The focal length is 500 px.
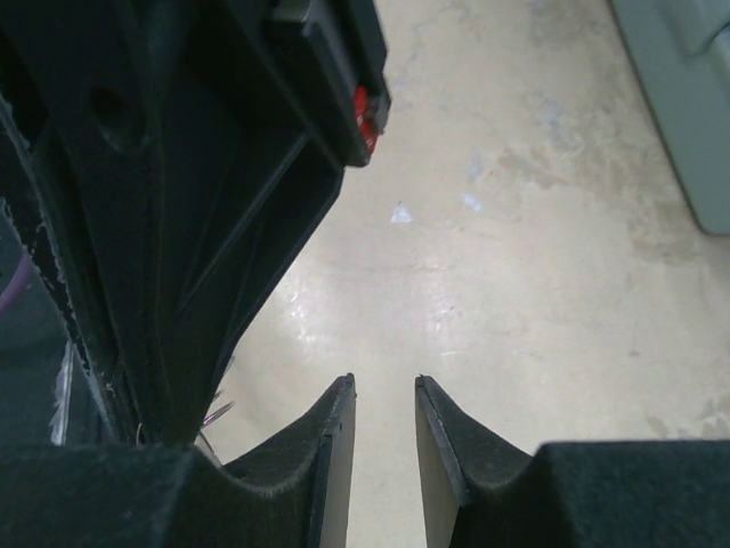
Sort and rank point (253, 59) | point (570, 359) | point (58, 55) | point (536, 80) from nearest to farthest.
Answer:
point (58, 55)
point (253, 59)
point (570, 359)
point (536, 80)

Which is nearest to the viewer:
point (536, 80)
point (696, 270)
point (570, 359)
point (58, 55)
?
point (58, 55)

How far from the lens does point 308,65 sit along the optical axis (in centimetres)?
9.4

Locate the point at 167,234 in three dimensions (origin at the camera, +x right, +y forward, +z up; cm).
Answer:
(-3.7, 9.5, 0.7)

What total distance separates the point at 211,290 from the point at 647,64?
0.595 metres

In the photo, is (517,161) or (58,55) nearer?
(58,55)

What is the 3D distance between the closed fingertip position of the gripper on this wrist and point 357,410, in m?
0.219

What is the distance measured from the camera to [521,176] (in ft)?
1.535

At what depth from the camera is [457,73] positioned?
1.663 ft

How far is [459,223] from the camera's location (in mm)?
435

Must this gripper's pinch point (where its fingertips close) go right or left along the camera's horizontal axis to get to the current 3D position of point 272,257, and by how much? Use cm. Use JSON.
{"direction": "left", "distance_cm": 3.0}

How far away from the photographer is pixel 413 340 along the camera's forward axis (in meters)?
0.384

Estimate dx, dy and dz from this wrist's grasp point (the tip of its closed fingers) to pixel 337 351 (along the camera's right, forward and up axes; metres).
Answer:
(-0.027, 0.223, -0.029)

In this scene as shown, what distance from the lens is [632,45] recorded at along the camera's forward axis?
0.555m

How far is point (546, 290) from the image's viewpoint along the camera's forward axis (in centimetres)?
42.2

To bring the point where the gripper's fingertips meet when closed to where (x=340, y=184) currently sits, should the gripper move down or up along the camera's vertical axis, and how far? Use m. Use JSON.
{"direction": "up", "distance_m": 0.051}

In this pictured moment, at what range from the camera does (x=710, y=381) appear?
415mm

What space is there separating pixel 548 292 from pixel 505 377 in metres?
0.089

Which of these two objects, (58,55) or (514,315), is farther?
(514,315)

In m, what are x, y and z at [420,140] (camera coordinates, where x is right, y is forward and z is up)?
(0.052, 0.463, 0.124)

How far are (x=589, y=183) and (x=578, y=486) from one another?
0.502 m

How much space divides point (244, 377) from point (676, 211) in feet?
1.465

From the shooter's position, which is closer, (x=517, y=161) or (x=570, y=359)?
(x=570, y=359)

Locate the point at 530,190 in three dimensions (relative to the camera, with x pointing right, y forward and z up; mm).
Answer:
(158, 463, 80)

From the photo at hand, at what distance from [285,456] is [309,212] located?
2.57 inches

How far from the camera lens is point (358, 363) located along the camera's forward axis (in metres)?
0.369

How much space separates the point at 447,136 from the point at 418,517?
331 millimetres
